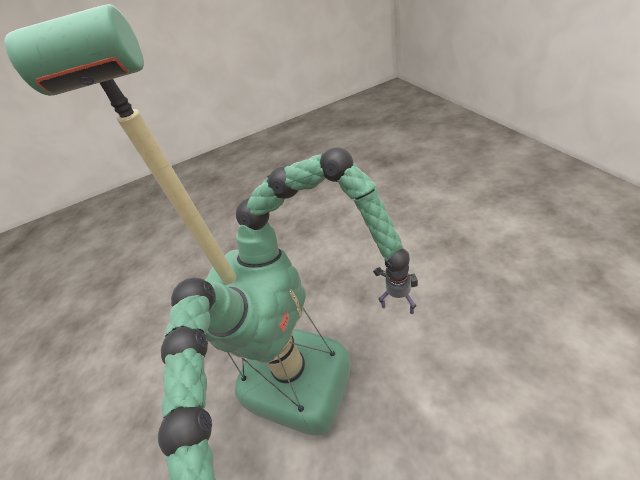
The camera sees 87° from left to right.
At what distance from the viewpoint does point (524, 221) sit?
2.303 m

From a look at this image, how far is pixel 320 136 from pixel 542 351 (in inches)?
111.90

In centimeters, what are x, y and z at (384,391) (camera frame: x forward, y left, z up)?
(171.5, -32.6, -76.5)

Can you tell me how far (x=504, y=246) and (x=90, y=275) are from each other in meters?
3.174

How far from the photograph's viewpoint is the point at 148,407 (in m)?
1.908

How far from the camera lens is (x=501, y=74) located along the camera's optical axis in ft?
9.631

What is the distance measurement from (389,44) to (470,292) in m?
3.388

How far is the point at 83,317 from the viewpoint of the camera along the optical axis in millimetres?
2500

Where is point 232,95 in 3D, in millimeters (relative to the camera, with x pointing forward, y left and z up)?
(3727, 960, 1586)

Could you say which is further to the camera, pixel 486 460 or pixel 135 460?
pixel 135 460

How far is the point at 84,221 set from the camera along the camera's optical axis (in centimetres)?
344.4

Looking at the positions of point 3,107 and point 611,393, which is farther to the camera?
point 3,107

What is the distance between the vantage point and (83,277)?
9.264 feet

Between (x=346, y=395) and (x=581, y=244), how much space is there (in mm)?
1697

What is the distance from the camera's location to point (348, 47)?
12.864 feet

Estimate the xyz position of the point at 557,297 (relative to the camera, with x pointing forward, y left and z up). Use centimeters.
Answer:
(188.0, -131.5, -31.8)

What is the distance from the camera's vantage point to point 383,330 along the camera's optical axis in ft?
6.398

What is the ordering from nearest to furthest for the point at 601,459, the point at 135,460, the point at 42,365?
the point at 601,459, the point at 135,460, the point at 42,365

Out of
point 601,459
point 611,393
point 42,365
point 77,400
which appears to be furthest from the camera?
point 42,365

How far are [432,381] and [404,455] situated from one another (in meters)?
0.367

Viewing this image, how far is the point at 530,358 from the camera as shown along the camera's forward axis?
1.687 metres

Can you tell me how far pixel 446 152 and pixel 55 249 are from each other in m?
3.726

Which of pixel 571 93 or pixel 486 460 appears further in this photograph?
pixel 571 93
